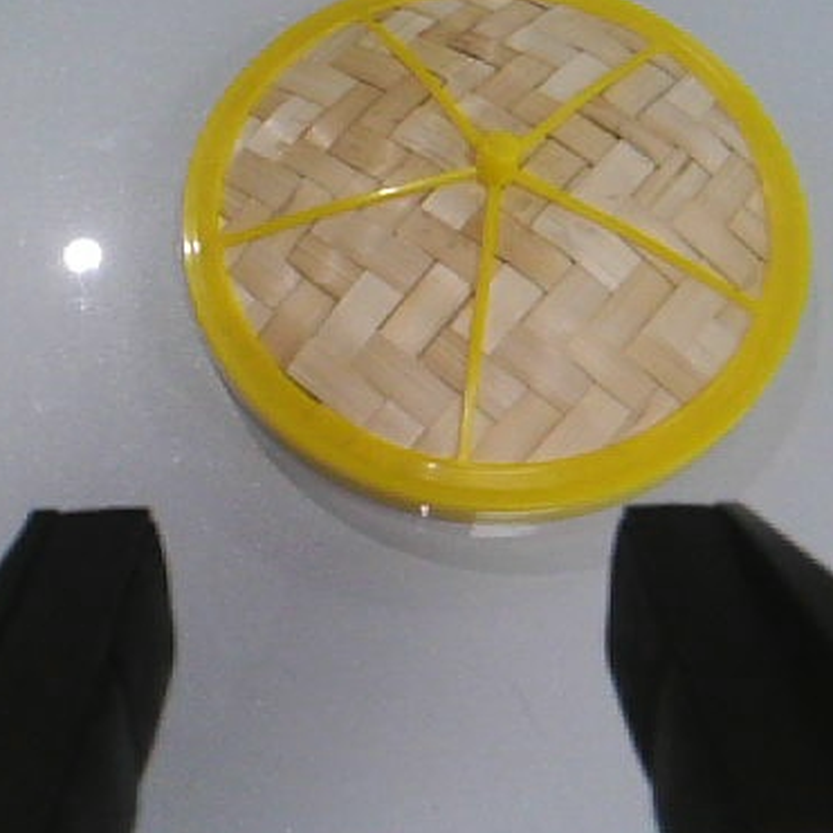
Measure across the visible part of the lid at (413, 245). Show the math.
Real size: about 21.5 cm
Edge pixels: (185, 245), (807, 245)
Size in pixels = 807 - 185 = 622 px
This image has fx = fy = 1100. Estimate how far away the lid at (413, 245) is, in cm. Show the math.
Distance = focal length * real size / size in pixels = 1100 * 21.5 / 622 = 38.0 cm
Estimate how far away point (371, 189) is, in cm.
37.6
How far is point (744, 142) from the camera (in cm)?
40.1
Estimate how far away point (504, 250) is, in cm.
36.2
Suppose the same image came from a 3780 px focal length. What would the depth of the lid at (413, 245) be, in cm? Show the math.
Distance = focal length * real size / size in pixels = 3780 * 21.5 / 622 = 130.7 cm
